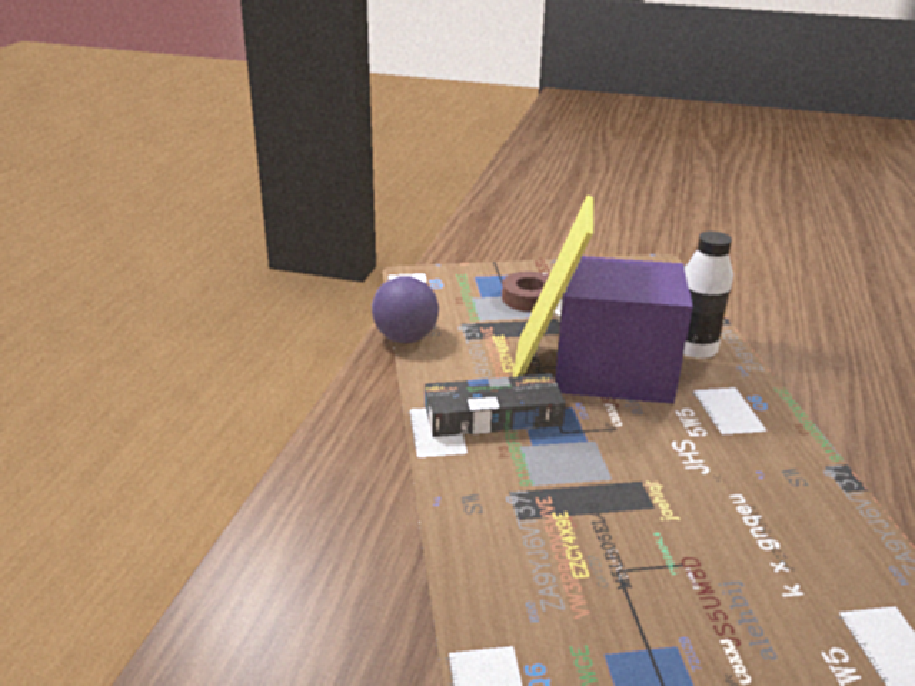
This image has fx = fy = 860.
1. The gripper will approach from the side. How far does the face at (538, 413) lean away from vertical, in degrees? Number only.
0
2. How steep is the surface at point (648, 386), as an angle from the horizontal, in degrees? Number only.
90
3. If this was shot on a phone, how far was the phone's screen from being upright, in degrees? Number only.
31
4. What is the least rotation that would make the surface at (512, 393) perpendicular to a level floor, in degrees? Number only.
90
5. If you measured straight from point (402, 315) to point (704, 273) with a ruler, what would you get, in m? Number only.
0.285
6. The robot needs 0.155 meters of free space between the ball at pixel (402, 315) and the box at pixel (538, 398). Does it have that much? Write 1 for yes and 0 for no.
0
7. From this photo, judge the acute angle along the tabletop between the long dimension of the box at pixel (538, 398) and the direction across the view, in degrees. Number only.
9
